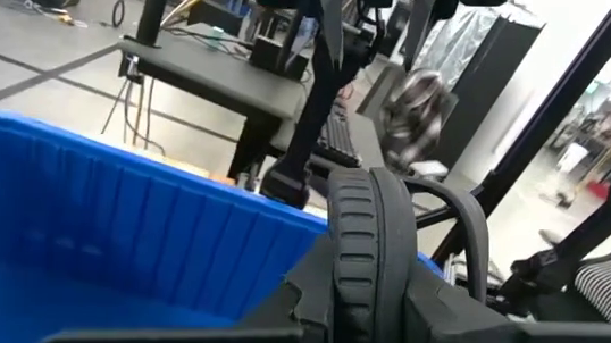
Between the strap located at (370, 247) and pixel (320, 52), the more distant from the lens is pixel (320, 52).
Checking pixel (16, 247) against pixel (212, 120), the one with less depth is pixel (16, 247).
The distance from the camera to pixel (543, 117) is 0.590 m.
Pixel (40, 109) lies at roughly 2.148 m from the camera.
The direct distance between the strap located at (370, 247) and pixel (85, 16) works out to 4.349 m.
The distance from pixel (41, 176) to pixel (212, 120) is 2.491 m.
